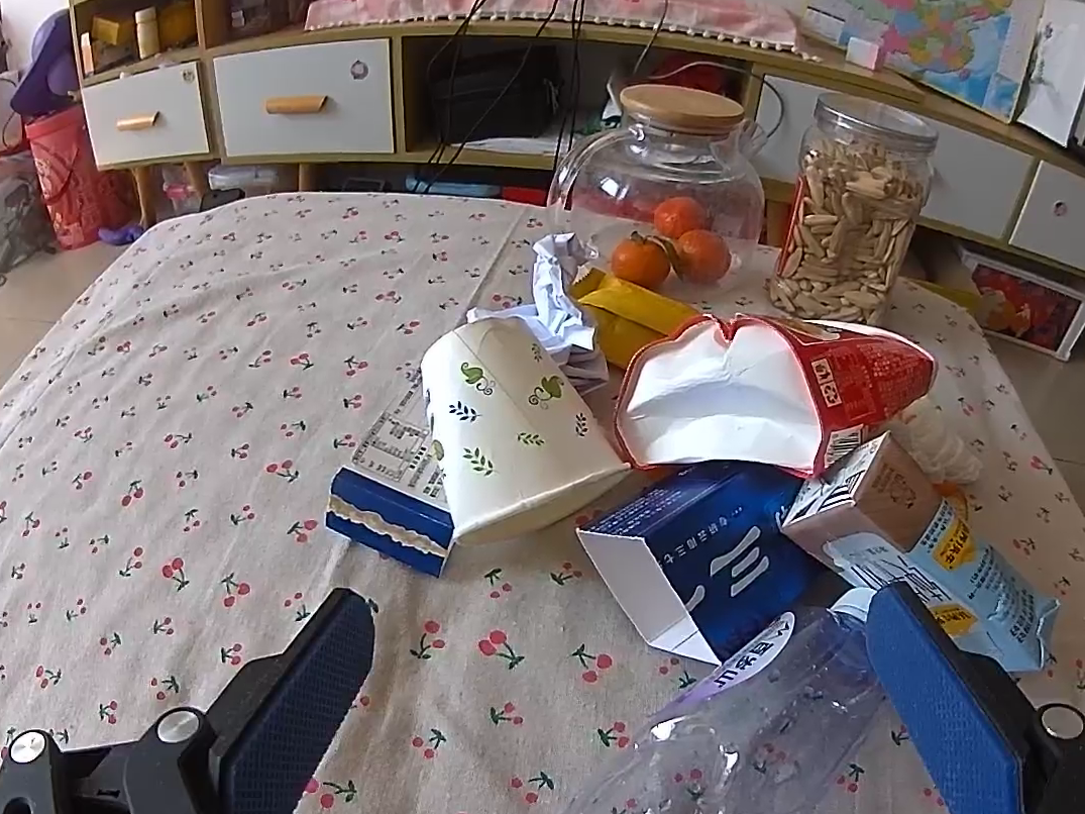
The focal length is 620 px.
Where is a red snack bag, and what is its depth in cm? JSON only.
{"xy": [774, 392], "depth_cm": 22.0}
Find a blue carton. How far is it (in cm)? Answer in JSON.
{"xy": [714, 564], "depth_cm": 21.6}
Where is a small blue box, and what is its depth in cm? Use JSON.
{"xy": [391, 523], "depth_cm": 24.7}
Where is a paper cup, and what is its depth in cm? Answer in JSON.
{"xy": [512, 442], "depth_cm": 23.5}
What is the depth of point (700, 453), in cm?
24.5
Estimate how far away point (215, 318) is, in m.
0.360
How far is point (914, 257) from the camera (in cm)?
110.8
